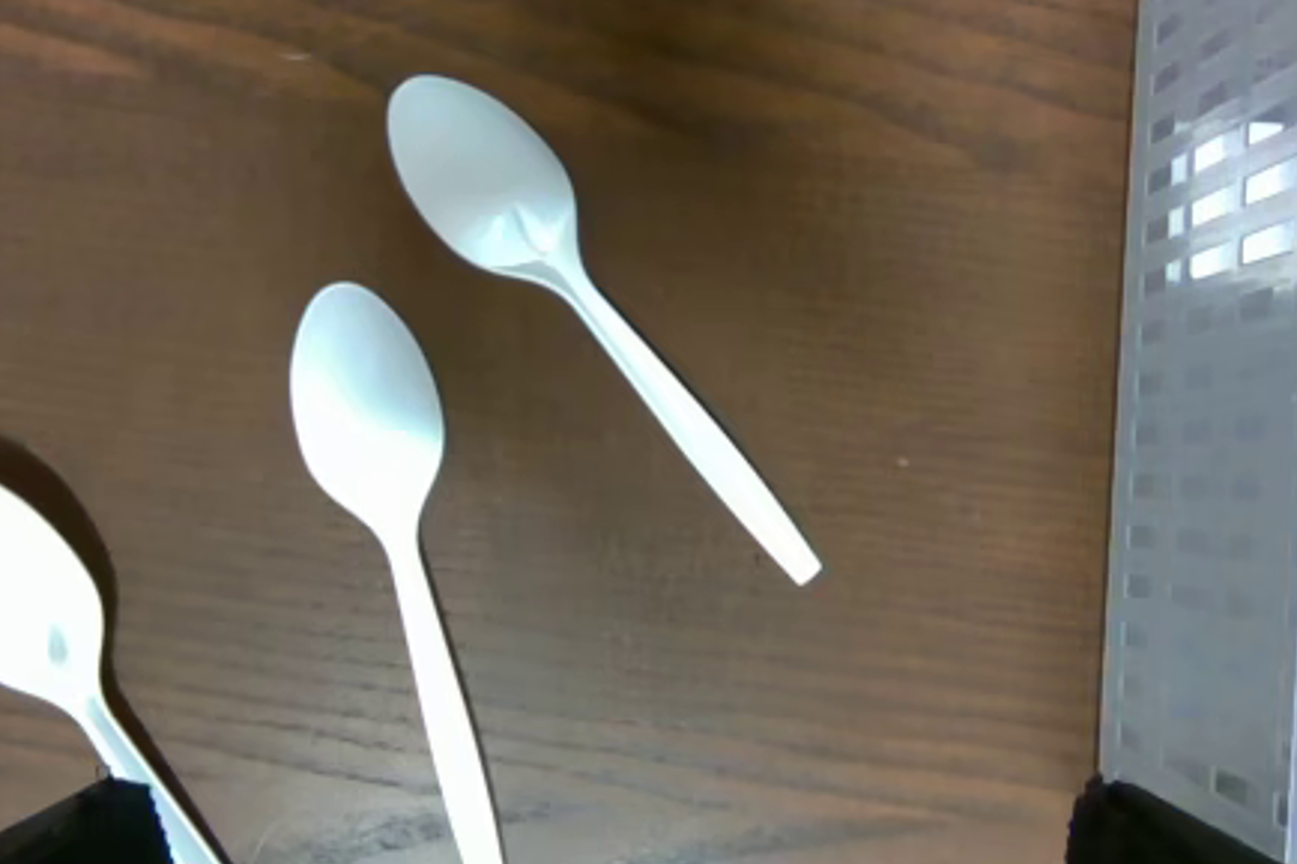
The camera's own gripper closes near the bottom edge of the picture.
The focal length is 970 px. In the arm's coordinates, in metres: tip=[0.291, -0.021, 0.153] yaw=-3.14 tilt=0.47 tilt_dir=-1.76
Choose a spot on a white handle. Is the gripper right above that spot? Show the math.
White handle: pixel (440, 695)
Where the gripper would land: (539, 624)
Error right in the picture: about -0.026 m
Error up in the picture: about -0.019 m
Picture right, in the arm's axes = (cos(yaw), sin(yaw)) = (cos(-3.14), sin(-3.14)) = (-1.000, -0.002)
Picture up, in the arm's axes = (-sin(yaw), cos(yaw)) = (0.002, -1.000)
Move = error right * picture right + error up * picture up = -0.026 * (-1.000, -0.002) + (-0.019) * (0.002, -1.000) = (0.026, 0.019) m
New position = tip + move = (0.291, -0.021) + (0.026, 0.019) = (0.317, -0.002) m
Distance to move = sqrt(0.026^2 + 0.019^2) = 0.032 m
Lined up (within 0.02 m)? 0.032 >= 0.02, so no
